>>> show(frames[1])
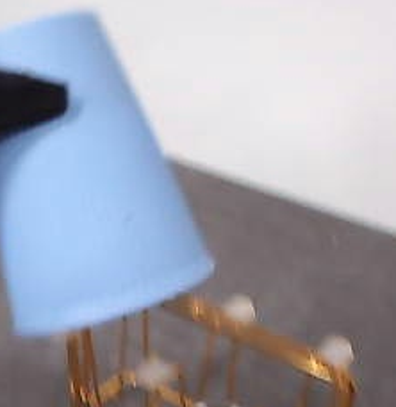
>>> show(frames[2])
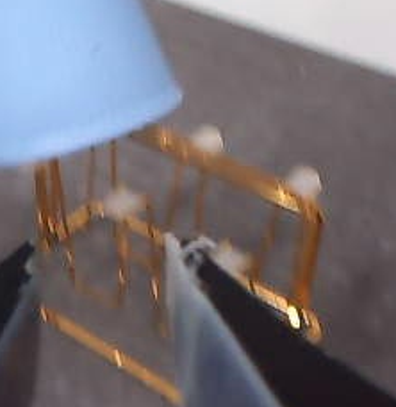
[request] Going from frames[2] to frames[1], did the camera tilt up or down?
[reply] up
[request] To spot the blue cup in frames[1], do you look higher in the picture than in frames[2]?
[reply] no
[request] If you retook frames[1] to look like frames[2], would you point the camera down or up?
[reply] down
